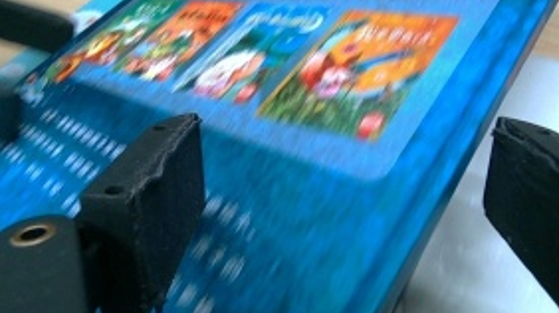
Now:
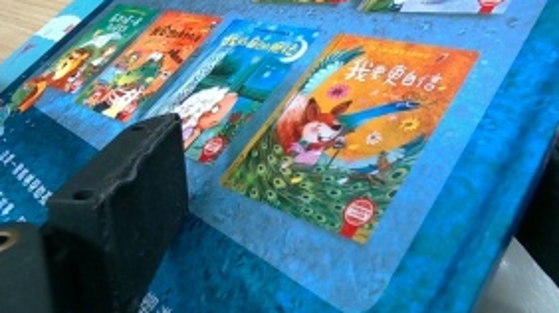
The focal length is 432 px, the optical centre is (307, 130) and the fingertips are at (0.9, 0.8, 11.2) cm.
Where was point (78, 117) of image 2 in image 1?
[116, 82]
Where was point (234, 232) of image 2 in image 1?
[271, 143]
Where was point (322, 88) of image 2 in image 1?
[337, 46]
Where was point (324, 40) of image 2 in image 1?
[336, 15]
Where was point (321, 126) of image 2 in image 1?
[337, 71]
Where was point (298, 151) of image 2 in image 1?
[320, 88]
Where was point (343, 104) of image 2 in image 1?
[355, 55]
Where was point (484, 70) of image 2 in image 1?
[463, 29]
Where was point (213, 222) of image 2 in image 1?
[252, 139]
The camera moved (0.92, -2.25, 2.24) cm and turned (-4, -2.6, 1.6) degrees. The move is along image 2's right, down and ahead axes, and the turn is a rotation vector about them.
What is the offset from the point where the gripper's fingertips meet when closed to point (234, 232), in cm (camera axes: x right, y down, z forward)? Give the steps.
Match in image 1: (271, 143)
Lens distortion: small
Without the rotation = (271, 143) rotated by (4, 2.6, -1.6) degrees = (291, 114)
Parallax in y = 114 - 232 = -118 px
Pixels from centre = 114 - 130 = -16 px
Depth = (focal length × move down - pixels from centre × move ahead) / parallax = (432 × (-2.25) - (-16) × 2.24) / (-118) = (-972 - (-35.84)) / (-118) = -936.16 / (-118) = 7.9 cm
Right of the camera = (x - centre x) × depth / focal length = (234 - 307) × 7.9 / 432 = -1.3 cm
Down from the camera = (y - centre y) × depth / focal length = (232 - 130) × 7.9 / 432 = 1.9 cm
From the fingertips = (right, down, depth) - fingertips = (-1.3, 1.9, 7.9) - (0.9, 0.8, 11.2) = (-2.2, 1.1, -3.3) cm
Is that point where the fingertips would close? maybe
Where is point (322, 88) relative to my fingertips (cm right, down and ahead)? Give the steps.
Match in image 1: (337, 46)
Lens distortion: small
Without the rotation = (337, 46) rotated by (4, 2.6, -1.6) degrees = (355, 13)
Parallax in y = 13 - 88 = -75 px
Pixels from centre = 13 - 130 = -117 px
Depth = (focal length × move down - pixels from centre × move ahead) / parallax = (432 × (-2.25) - (-117) × 2.24) / (-75) = (-972 - (-262.08)) / (-75) = -709.92 / (-75) = 9.5 cm
Right of the camera = (x - centre x) × depth / focal length = (322 - 307) × 9.5 / 432 = 0.3 cm
Down from the camera = (y - centre y) × depth / focal length = (88 - 130) × 9.5 / 432 = -0.9 cm
From the fingertips = (right, down, depth) - fingertips = (0.3, -0.9, 9.5) - (0.9, 0.8, 11.2) = (-0.6, -1.7, -1.7) cm
Is that point where the fingertips would close? no
